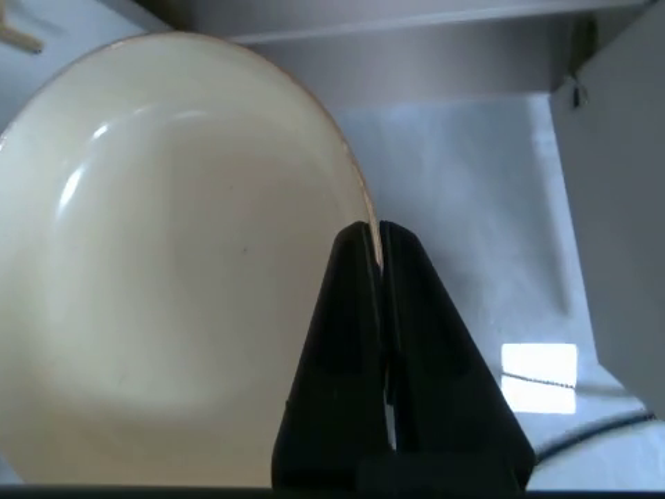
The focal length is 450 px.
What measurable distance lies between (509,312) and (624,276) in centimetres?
28.2

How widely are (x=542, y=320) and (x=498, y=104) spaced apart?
0.377 metres

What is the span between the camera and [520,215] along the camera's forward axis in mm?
767

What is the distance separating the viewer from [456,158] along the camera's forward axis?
782 millimetres

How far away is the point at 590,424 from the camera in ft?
2.503

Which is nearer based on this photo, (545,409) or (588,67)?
(588,67)

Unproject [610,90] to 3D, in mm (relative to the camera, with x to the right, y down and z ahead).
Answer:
(285, -163, 457)

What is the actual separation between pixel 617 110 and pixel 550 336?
1.446 ft

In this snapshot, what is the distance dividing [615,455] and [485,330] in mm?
295

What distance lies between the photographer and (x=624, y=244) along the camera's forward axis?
501 mm

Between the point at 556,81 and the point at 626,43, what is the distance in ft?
0.630

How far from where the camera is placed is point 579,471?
76.6 centimetres

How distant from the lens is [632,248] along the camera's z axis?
48.1 centimetres

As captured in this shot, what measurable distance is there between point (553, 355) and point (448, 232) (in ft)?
0.911

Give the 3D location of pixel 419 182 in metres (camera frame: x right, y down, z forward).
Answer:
(0.153, -0.119, 0.801)

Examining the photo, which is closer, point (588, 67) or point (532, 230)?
point (588, 67)

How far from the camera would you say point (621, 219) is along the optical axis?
1.614ft

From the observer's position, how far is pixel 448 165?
2.580 ft

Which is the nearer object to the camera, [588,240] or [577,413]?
[588,240]

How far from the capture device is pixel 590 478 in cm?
76.1

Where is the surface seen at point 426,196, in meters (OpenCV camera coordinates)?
(0.165, -0.094, 0.800)
